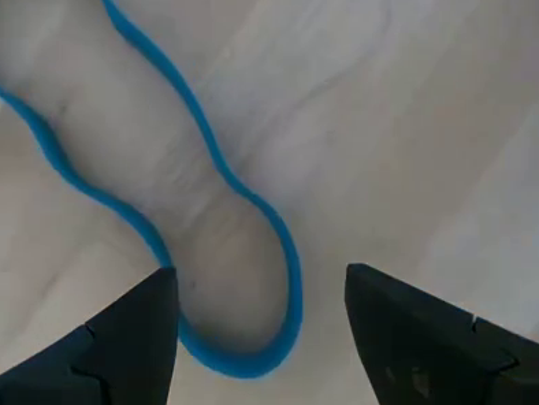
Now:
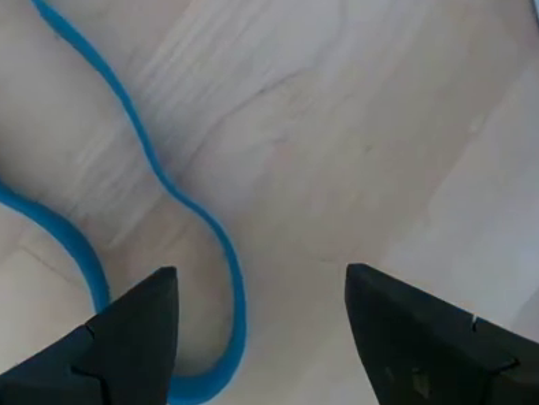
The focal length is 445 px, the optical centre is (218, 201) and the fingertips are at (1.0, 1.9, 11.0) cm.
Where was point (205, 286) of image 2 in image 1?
[261, 272]
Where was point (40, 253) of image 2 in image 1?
[115, 239]
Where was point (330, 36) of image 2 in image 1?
[374, 38]
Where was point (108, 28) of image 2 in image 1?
[177, 35]
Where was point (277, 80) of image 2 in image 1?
[326, 79]
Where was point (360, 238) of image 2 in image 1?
[401, 231]
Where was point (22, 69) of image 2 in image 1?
[99, 75]
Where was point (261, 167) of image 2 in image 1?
[313, 161]
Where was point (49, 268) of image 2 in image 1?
[123, 253]
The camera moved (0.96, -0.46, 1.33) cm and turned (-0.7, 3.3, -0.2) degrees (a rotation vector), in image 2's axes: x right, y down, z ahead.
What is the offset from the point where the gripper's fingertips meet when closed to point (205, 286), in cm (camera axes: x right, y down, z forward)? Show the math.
Same point in image 1: (261, 272)
Lens distortion: small
Corrected for the turn = (261, 272) rotated by (0.7, -3.3, 0.2) degrees = (235, 266)
Parallax in x = 235 - 205 = 30 px
Pixels from centre = 235 - 218 = 17 px
Depth = (focal length * move right - pixels from centre * move ahead) / parallax = (445 * 0.96 - 17 * 1.33) / 30 = (427.2 - 22.61) / 30 = 404.59 / 30 = 13.5 cm
Right of the camera = (x - centre x) * depth / focal length = (205 - 218) * 13.5 / 445 = -0.4 cm
Down from the camera = (y - centre y) * depth / focal length = (286 - 201) * 13.5 / 445 = 2.6 cm
Offset = (right, down, depth) - fingertips = (-0.4, 2.6, 13.5) - (1.0, 1.9, 11.0) = (-1.4, 0.7, 2.5) cm
Is that point where the fingertips would close? no
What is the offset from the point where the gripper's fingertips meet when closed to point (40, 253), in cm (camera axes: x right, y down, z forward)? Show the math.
Same point in image 1: (115, 239)
Lens distortion: small
Corrected for the turn = (115, 239) rotated by (0.7, -3.3, 0.2) degrees = (88, 234)
Parallax in x = 88 - 40 = 48 px
Pixels from centre = 88 - 218 = -130 px
Depth = (focal length * move right - pixels from centre * move ahead) / parallax = (445 * 0.96 - (-130) * 1.33) / 48 = (427.2 - (-172.9)) / 48 = 600.1 / 48 = 12.5 cm
Right of the camera = (x - centre x) * depth / focal length = (40 - 218) * 12.5 / 445 = -5.0 cm
Down from the camera = (y - centre y) * depth / focal length = (253 - 201) * 12.5 / 445 = 1.5 cm
Offset = (right, down, depth) - fingertips = (-5.0, 1.5, 12.5) - (1.0, 1.9, 11.0) = (-6.0, -0.4, 1.5) cm
Is that point where the fingertips would close? no
